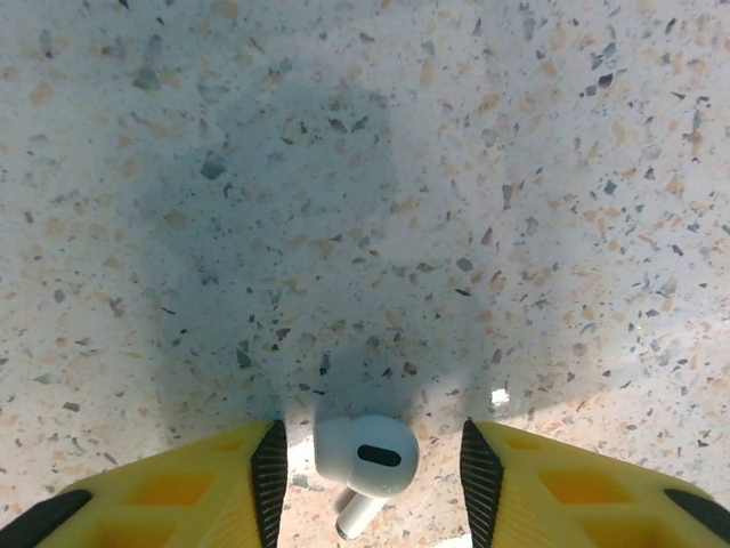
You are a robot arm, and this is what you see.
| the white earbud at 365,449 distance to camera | 8.6 cm |
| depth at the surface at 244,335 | 8.8 cm |
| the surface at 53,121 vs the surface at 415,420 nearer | the surface at 53,121 |
